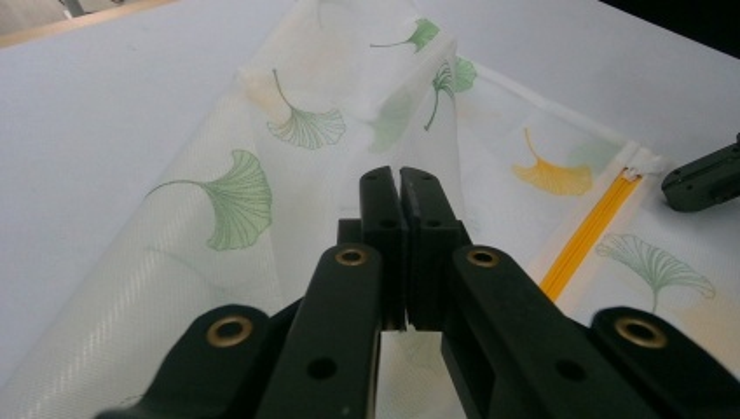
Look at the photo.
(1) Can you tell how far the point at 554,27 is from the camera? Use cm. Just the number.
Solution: 36.6
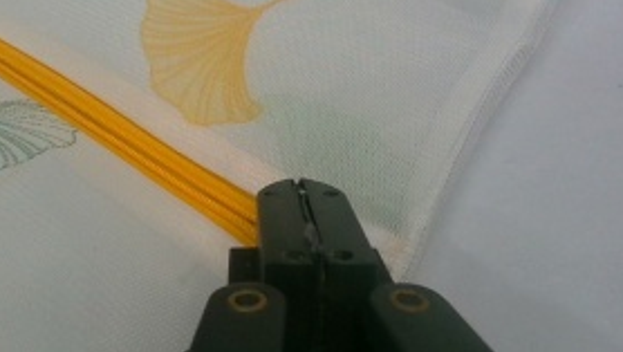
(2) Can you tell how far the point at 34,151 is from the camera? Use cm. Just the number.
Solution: 11.8
